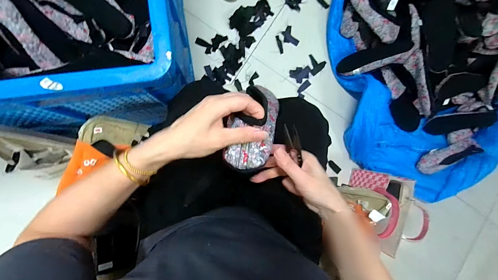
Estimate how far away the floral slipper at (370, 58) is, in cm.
84.8
